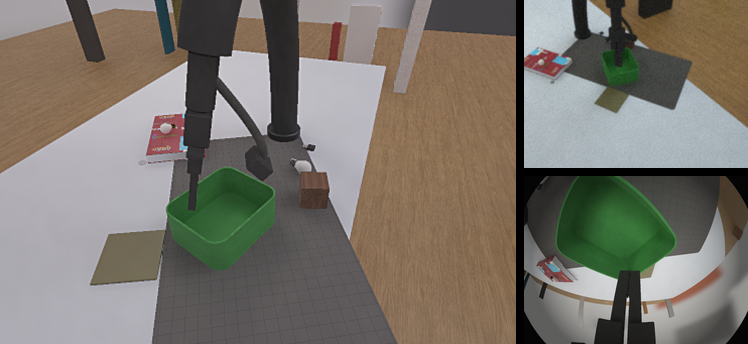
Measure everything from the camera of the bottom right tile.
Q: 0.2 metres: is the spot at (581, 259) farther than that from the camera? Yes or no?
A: no
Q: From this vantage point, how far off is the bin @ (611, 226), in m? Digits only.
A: 0.136
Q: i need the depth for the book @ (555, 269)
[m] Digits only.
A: 0.168
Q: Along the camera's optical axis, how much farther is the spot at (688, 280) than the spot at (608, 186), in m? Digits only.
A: 0.371
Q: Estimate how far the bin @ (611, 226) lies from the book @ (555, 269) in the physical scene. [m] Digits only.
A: 0.273
